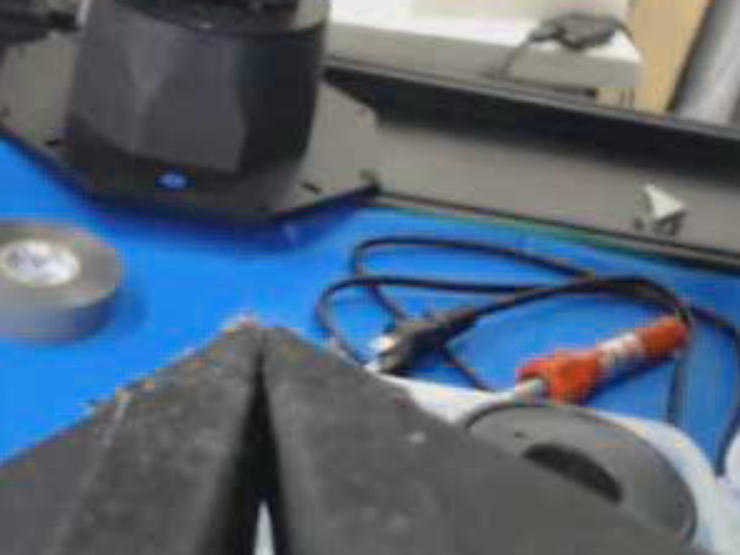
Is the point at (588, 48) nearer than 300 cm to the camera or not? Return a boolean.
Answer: True
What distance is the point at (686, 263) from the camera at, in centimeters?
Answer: 84.9
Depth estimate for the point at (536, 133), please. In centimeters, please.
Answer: 95.1
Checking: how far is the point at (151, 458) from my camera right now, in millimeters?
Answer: 103
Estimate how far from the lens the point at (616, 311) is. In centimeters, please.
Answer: 78.5
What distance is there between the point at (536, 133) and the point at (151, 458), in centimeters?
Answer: 86.0
